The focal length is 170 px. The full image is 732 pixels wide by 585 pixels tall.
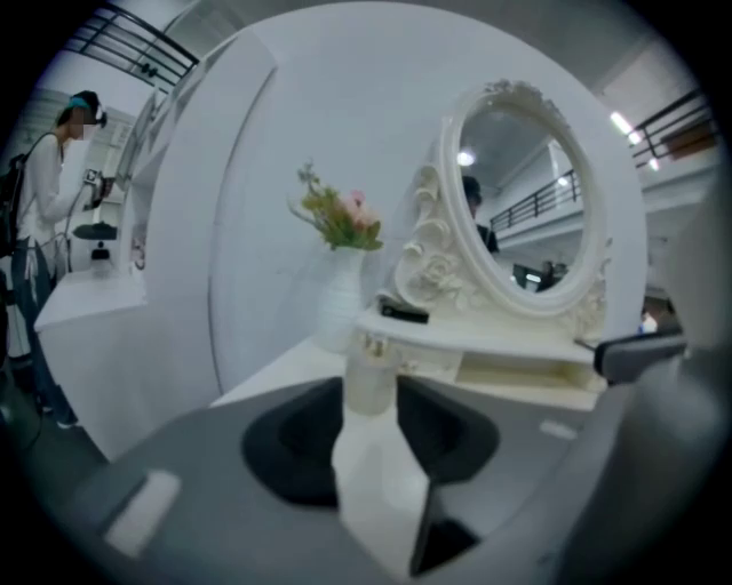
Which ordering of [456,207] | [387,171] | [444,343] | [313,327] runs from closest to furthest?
[444,343], [456,207], [387,171], [313,327]

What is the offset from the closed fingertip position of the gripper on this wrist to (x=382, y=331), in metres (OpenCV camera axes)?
(0.015, 0.004, 0.136)

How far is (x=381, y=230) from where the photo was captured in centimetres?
39.2

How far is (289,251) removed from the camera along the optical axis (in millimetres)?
452

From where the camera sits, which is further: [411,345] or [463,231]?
[463,231]

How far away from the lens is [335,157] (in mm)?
388

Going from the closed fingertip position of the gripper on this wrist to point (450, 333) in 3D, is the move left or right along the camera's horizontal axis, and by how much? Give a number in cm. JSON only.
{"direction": "right", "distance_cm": 13.1}

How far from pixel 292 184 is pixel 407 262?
392 millimetres

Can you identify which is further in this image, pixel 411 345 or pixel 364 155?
pixel 364 155

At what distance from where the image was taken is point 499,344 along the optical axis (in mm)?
241

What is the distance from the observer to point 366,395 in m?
0.180

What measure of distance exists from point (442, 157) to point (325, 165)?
294 mm

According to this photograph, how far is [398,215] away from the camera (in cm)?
37.5

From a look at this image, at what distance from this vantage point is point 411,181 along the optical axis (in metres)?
0.355

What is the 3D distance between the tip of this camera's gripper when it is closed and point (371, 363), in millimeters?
71

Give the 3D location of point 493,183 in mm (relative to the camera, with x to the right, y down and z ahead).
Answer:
(298, -258, 311)

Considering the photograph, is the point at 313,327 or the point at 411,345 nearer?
the point at 411,345

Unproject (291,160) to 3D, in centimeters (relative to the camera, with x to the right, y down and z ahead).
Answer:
(-22.4, -39.4, 41.5)

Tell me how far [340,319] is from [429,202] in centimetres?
29.5

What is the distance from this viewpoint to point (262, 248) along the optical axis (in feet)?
1.535

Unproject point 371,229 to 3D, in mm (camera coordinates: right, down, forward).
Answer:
(8, -122, 318)

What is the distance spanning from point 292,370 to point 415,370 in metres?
0.190

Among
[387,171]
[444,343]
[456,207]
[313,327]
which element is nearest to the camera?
[444,343]

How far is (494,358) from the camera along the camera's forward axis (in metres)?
0.287

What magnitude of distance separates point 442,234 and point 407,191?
13.7cm

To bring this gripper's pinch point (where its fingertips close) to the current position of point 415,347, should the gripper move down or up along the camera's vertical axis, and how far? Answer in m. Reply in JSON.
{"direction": "down", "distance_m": 0.027}

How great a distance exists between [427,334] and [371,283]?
0.204m
